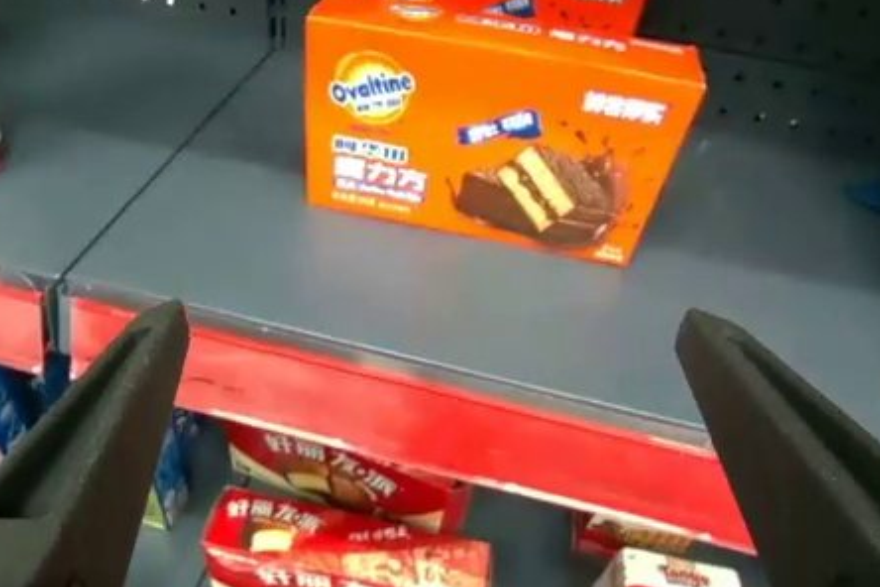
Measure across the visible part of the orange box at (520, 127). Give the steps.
Actual size: about 17.9 cm
Endpoints: (305, 84), (675, 158)
Size in pixels = sqrt((675 - 305)^2 + (158 - 84)^2) = 377 px
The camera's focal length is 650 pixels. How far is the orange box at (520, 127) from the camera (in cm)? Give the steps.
Depth = focal length * actual size / size in pixels = 650 * 17.9 / 377 = 30.9 cm
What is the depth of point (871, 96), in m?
0.448
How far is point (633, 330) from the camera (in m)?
0.316
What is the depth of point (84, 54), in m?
0.455
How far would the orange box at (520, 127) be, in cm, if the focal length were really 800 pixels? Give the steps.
Depth = focal length * actual size / size in pixels = 800 * 17.9 / 377 = 38.0 cm
